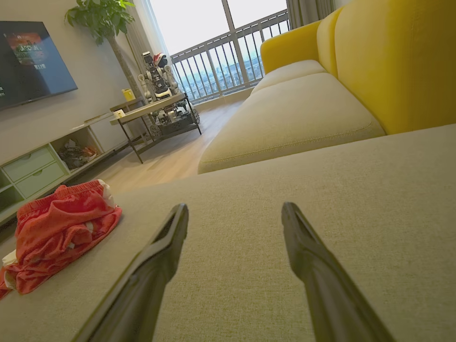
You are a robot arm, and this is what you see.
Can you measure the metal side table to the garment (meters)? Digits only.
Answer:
1.96
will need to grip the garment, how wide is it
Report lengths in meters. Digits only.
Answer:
0.12
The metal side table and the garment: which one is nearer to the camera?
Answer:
garment
